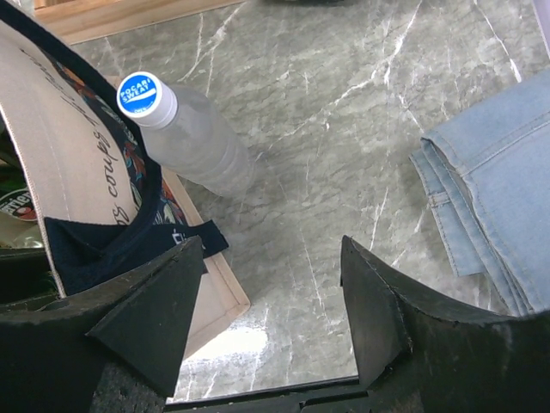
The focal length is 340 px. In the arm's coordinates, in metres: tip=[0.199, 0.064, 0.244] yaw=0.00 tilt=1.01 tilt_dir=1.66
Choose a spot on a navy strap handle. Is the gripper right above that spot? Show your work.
Navy strap handle: at (129, 249)
Going straight down, the gripper lands at: (308, 247)
Error right in the image: about -0.087 m
Error up in the image: about -0.002 m
Image right, in the arm's axes = (cos(yaw), sin(yaw)) = (cos(0.00), sin(0.00)) = (1.000, 0.000)
Image up, in the arm's axes = (-sin(yaw), cos(yaw)) = (0.000, 1.000)
Move = error right * image right + error up * image up = -0.087 * (1.000, 0.000) + (-0.002) * (0.000, 1.000) = (-0.087, -0.002) m
Target = tip + move = (0.199, 0.064) + (-0.087, -0.002) = (0.112, 0.062) m
Distance to move = sqrt((-0.087)^2 + (-0.002)^2) = 0.087 m
Lined up (within 0.02 m)? 0.087 >= 0.02, so no
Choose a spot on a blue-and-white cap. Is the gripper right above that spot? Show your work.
Blue-and-white cap: at (146, 97)
Going straight down, the gripper lands at: (308, 247)
Error right in the image: about -0.081 m
Error up in the image: about 0.088 m
Image right, in the arm's axes = (cos(yaw), sin(yaw)) = (cos(0.00), sin(0.00)) = (1.000, 0.000)
Image up, in the arm's axes = (-sin(yaw), cos(yaw)) = (0.000, 1.000)
Move = error right * image right + error up * image up = -0.081 * (1.000, 0.000) + 0.088 * (0.000, 1.000) = (-0.081, 0.088) m
Target = tip + move = (0.199, 0.064) + (-0.081, 0.088) = (0.118, 0.152) m
Distance to move = sqrt((-0.081)^2 + 0.088^2) = 0.120 m
Lined up (within 0.02 m)? 0.120 >= 0.02, so no
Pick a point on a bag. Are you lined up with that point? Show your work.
Bag: at (69, 171)
Going straight down, the gripper lands at: (308, 247)
Error right in the image: about -0.112 m
Error up in the image: about 0.039 m
Image right, in the arm's axes = (cos(yaw), sin(yaw)) = (cos(0.00), sin(0.00)) = (1.000, 0.000)
Image up, in the arm's axes = (-sin(yaw), cos(yaw)) = (0.000, 1.000)
Move = error right * image right + error up * image up = -0.112 * (1.000, 0.000) + 0.039 * (0.000, 1.000) = (-0.112, 0.039) m
Target = tip + move = (0.199, 0.064) + (-0.112, 0.039) = (0.087, 0.103) m
Distance to move = sqrt((-0.112)^2 + 0.039^2) = 0.119 m
Lined up (within 0.02 m)? 0.119 >= 0.02, so no
